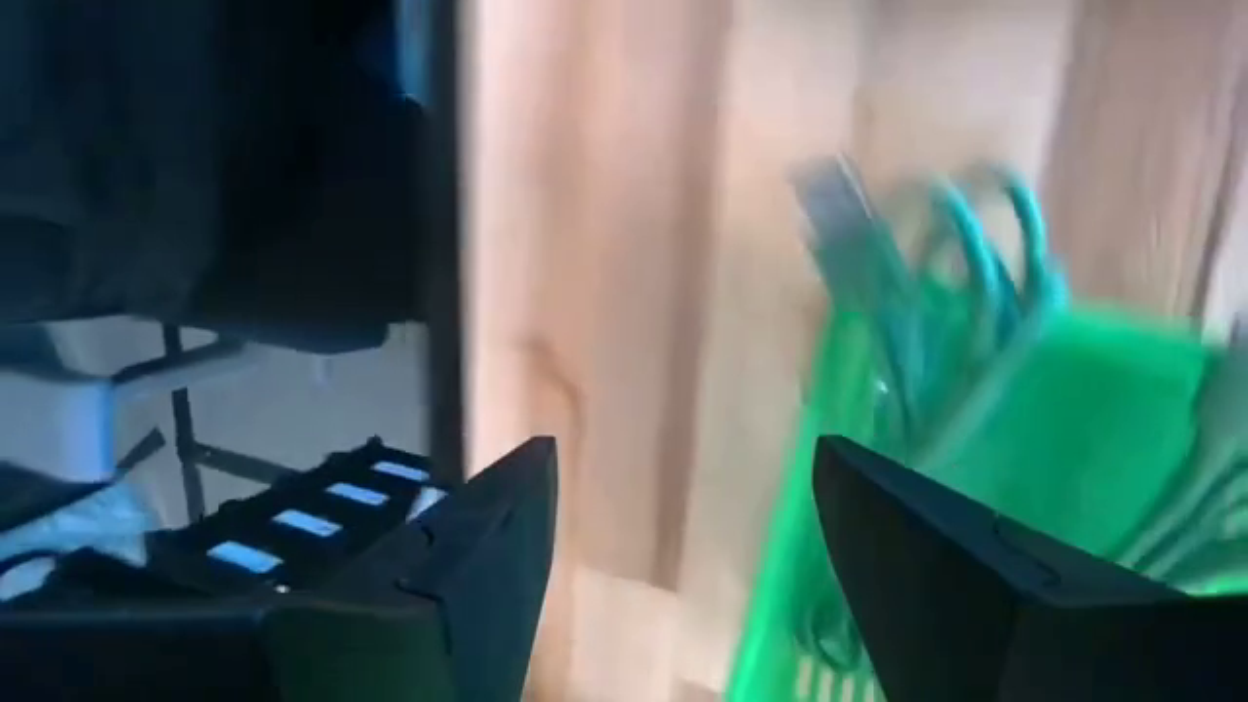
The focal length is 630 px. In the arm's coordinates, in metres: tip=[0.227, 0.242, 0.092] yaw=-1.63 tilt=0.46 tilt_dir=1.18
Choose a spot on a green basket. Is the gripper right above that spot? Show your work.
Green basket: at (1063, 445)
Spot straight below the gripper: (807, 347)
Offset right in the picture ≈ 0.072 m
Offset up in the picture ≈ -0.021 m
Picture right, in the arm's axes = (cos(yaw), sin(yaw)) = (cos(-1.63), sin(-1.63)) = (-0.059, -0.998)
Picture up, in the arm's axes = (-sin(yaw), cos(yaw)) = (0.998, -0.059)
Move = offset right · picture right + offset up · picture up = 0.072 · (-0.059, -0.998) + (-0.021) · (0.998, -0.059) = (-0.025, -0.071) m
New position = tip + move = (0.227, 0.242) + (-0.025, -0.071) = (0.202, 0.171) m
Distance to move = √((-0.025)² + (-0.071)²) = 0.075 m
Lined up (within 0.02 m)? 0.075 ≥ 0.02, so no
